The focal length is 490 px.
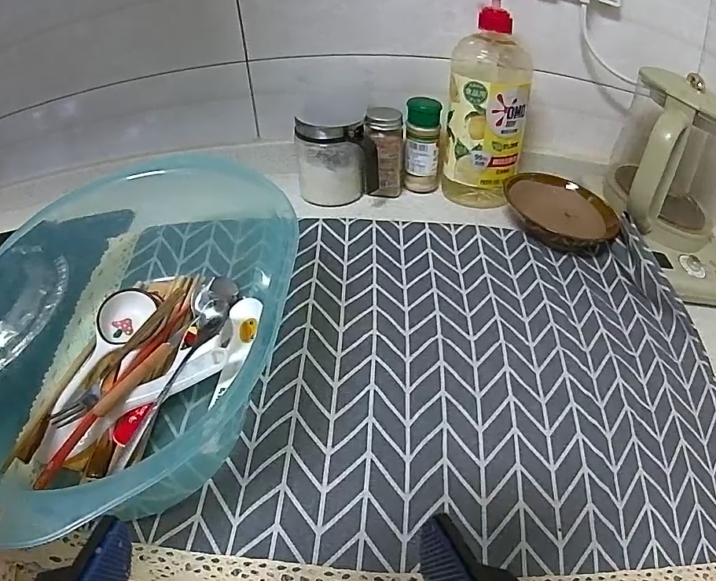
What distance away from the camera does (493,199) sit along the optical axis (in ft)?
1.808

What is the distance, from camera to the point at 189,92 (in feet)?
1.766

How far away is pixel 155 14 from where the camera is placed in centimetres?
46.4

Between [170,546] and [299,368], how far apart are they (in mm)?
168

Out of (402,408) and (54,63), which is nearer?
(402,408)

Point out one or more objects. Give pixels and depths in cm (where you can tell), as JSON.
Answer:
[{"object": "grey chevron mat", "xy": [484, 382], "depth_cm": 36.8}, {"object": "glass jar", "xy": [328, 162]}, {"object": "glass kettle", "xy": [673, 170]}, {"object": "brown saucer", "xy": [563, 213], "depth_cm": 54.2}]

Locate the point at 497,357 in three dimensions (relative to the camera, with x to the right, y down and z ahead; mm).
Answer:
(117, 51, 388)

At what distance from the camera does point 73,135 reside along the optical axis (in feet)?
1.814

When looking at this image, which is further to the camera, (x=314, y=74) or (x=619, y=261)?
(x=314, y=74)

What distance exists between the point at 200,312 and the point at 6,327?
184mm

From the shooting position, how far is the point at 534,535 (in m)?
0.277

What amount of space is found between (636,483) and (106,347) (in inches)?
16.75

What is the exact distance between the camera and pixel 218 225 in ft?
1.644

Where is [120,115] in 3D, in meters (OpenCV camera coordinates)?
(-0.289, -0.244, 0.544)

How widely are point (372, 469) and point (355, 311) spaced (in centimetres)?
15.2

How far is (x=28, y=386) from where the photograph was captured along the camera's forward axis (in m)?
0.340

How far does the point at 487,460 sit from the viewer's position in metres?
0.318

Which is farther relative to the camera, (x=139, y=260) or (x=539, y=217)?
(x=539, y=217)
